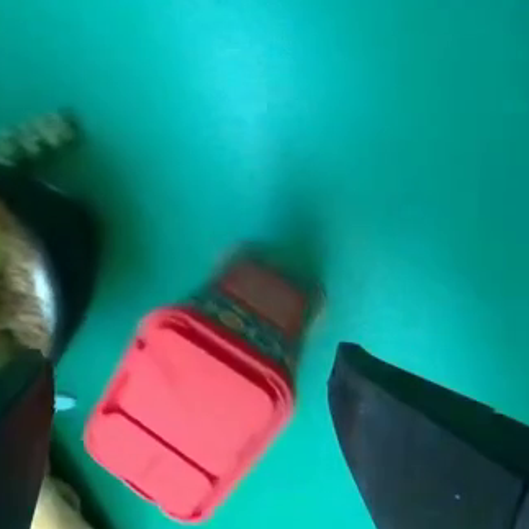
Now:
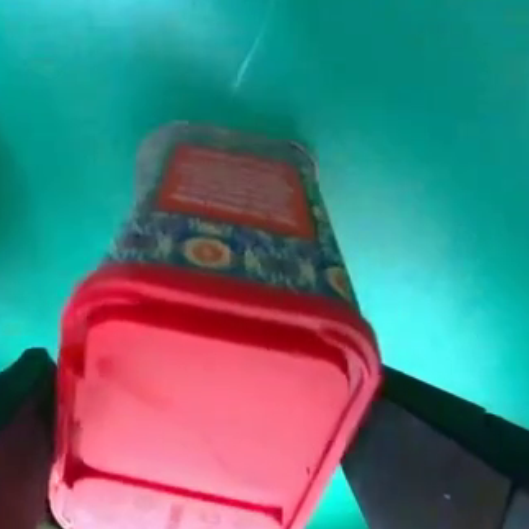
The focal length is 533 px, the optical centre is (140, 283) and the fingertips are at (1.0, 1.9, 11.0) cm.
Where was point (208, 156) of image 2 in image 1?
[257, 273]
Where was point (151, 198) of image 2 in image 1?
[215, 283]
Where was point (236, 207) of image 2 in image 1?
[258, 306]
